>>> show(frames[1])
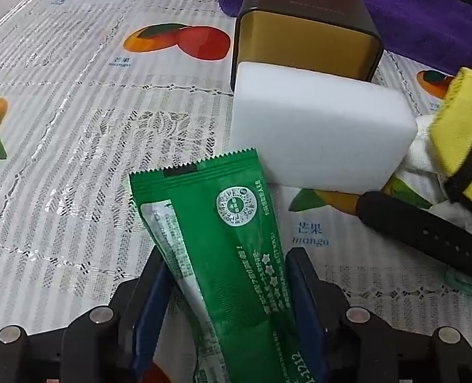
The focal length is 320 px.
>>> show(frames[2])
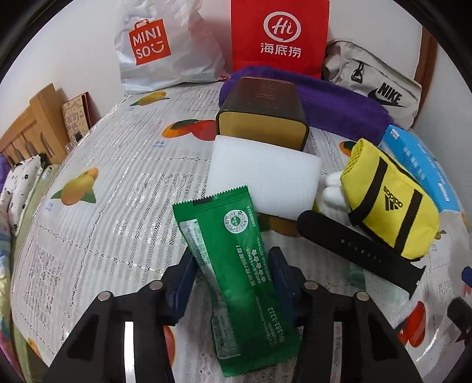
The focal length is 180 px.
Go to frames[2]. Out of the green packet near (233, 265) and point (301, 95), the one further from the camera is point (301, 95).
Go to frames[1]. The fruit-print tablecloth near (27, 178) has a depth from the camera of 0.141 meters.
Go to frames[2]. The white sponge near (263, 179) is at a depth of 0.127 meters.
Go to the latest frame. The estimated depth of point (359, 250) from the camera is 0.104 meters.
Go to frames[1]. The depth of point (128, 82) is 0.190 meters.
